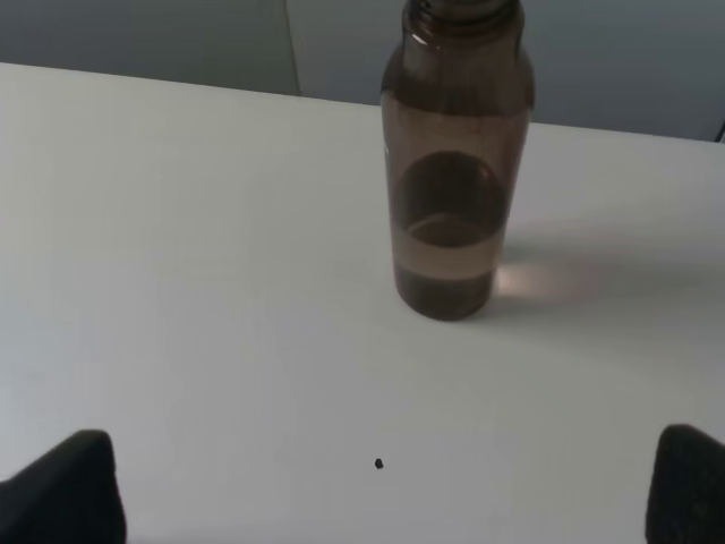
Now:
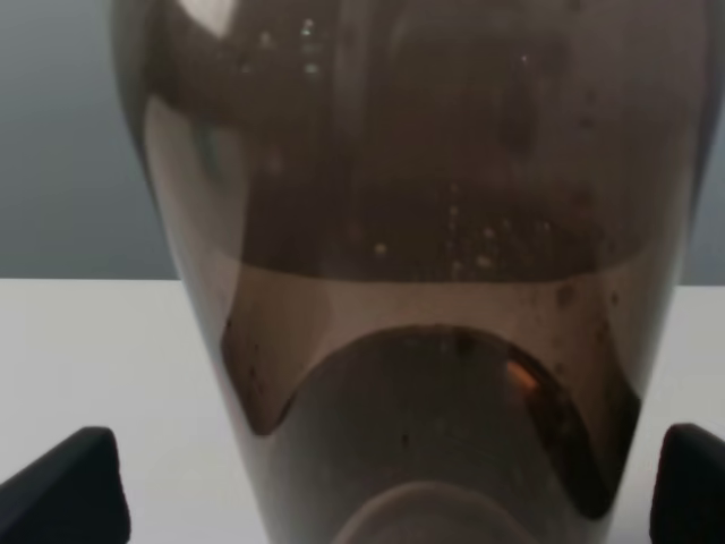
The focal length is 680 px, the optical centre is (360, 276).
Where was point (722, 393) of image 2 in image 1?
[602, 188]
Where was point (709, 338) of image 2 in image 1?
[608, 158]
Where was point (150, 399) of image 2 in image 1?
[305, 164]
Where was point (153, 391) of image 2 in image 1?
[306, 160]
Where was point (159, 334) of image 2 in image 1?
[305, 128]
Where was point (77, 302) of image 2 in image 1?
[254, 102]
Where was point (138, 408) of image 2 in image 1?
[299, 168]
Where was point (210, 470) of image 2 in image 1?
[339, 203]
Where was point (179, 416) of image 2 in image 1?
[321, 175]
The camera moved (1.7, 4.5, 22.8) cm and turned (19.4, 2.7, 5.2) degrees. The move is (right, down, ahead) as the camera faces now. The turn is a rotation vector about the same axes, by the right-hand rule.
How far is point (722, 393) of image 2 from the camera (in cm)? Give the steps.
In image 1: (602, 188)
Lens distortion: small
With the camera's turn undone = (602, 188) rotated by (-19.4, -2.7, -5.2) degrees = (570, 400)
Shift in x = 570 - 722 = -152 px
Pixels from centre = 570 - 360 = 210 px
Depth = (focal length × move right - pixels from centre × move ahead) / shift = (680 × 1.7 - 210 × 22.8) / (-152) = (1156 - 4788) / (-152) = -3632 / (-152) = 23.9 cm
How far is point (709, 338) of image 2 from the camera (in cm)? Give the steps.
In image 1: (608, 158)
Lens distortion: small
With the camera's turn undone = (608, 158) rotated by (-19.4, -2.7, -5.2) degrees = (570, 370)
Shift in x = 570 - 709 = -139 px
Pixels from centre = 570 - 360 = 210 px
Depth = (focal length × move right - pixels from centre × move ahead) / shift = (680 × 1.7 - 210 × 22.8) / (-139) = (1156 - 4788) / (-139) = -3632 / (-139) = 26.1 cm
